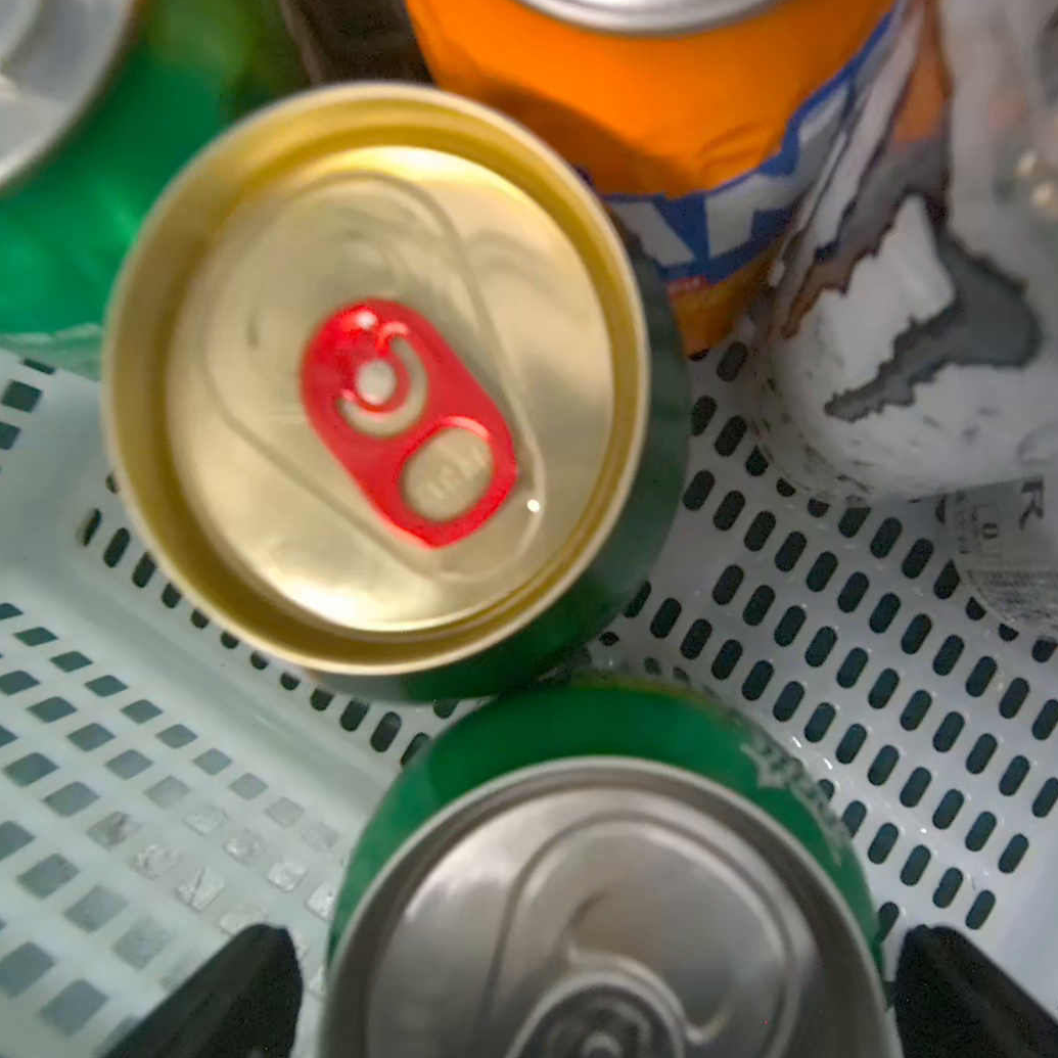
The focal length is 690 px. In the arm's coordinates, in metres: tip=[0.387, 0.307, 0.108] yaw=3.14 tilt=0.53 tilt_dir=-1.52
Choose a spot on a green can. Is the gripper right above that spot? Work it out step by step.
Green can: pixel (607, 991)
Going straight down, the gripper lands at: (585, 971)
Error right in the picture ~ 0.003 m
Error up in the picture ~ 0.012 m, ignoring height (the point only appears below the landing spot because of the viewpoint)
Picture right, in the arm's axes = (cos(yaw), sin(yaw)) = (cos(3.14), sin(3.14)) = (-1.000, 0.002)
Picture up, in the arm's axes = (-sin(yaw), cos(yaw)) = (-0.002, -1.000)
Move = error right * picture right + error up * picture up = 0.003 * (-1.000, 0.002) + 0.012 * (-0.002, -1.000) = (-0.003, -0.012) m
Target = tip + move = (0.387, 0.307) + (-0.003, -0.012) = (0.384, 0.295) m
Distance to move = sqrt((-0.003)**2 + (-0.012)**2) = 0.012 m
Lined up (within 0.02 m)? 0.012 < 0.02, so yes
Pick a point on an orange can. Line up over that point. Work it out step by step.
Orange can: pixel (689, 88)
Going straight down, the gripper lands at: (585, 971)
Error right in the picture ~ 0.011 m
Error up in the picture ~ 0.100 m
Picture right, in the arm's axes = (cos(yaw), sin(yaw)) = (cos(3.14), sin(3.14)) = (-1.000, 0.002)
Picture up, in the arm's axes = (-sin(yaw), cos(yaw)) = (-0.002, -1.000)
Move = error right * picture right + error up * picture up = 0.011 * (-1.000, 0.002) + 0.100 * (-0.002, -1.000) = (-0.011, -0.100) m
Target = tip + move = (0.387, 0.307) + (-0.011, -0.100) = (0.376, 0.207) m
Distance to move = sqrt((-0.011)**2 + (-0.100)**2) = 0.101 m
Already lined up (within 0.02 m)? 0.101 >= 0.02, so no
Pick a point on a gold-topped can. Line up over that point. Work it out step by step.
Gold-topped can: pixel (396, 369)
Going straight down, the gripper lands at: (585, 971)
Error right in the picture ~ -0.018 m
Error up in the picture ~ 0.068 m
Picture right, in the arm's axes = (cos(yaw), sin(yaw)) = (cos(3.14), sin(3.14)) = (-1.000, 0.002)
Picture up, in the arm's axes = (-sin(yaw), cos(yaw)) = (-0.002, -1.000)
Move = error right * picture right + error up * picture up = -0.018 * (-1.000, 0.002) + 0.068 * (-0.002, -1.000) = (0.018, -0.068) m
Target = tip + move = (0.387, 0.307) + (0.018, -0.068) = (0.405, 0.239) m
Distance to move = sqrt(0.018**2 + (-0.068)**2) = 0.070 m
Already lined up (within 0.02 m)? 0.070 >= 0.02, so no
